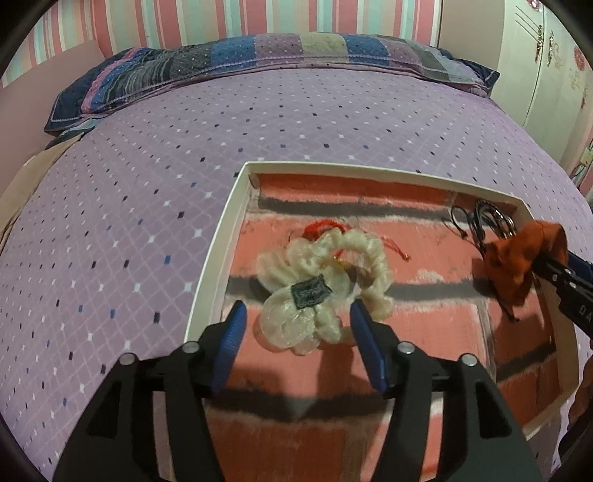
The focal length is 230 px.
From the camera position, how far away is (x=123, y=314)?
0.14 meters

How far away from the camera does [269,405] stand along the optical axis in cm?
10.8

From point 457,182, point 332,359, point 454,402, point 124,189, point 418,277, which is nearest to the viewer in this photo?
point 454,402

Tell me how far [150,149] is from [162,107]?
291 mm

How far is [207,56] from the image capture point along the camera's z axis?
1.835 ft

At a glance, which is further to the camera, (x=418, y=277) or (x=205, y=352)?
(x=418, y=277)

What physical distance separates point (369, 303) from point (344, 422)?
0.08 metres

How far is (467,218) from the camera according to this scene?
0.636ft

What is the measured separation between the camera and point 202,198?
0.21 metres

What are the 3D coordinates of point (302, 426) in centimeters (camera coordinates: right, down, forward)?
(0.3, 10.5, 10.0)

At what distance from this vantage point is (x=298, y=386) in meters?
0.12

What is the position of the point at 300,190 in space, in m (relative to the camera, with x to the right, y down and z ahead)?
(0.003, -0.048, 0.207)

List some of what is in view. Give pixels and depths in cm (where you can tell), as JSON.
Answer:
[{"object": "red cord bracelet", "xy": [326, 224]}, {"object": "cream scrunchie", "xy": [322, 289], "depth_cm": 13.1}, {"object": "white tray", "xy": [229, 237], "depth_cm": 16.2}]

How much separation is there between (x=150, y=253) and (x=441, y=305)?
24.7 centimetres

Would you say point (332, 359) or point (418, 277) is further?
point (418, 277)

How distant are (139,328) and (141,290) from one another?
0.03m

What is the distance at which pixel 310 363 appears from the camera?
0.12 metres

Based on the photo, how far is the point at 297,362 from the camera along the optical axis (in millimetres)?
125
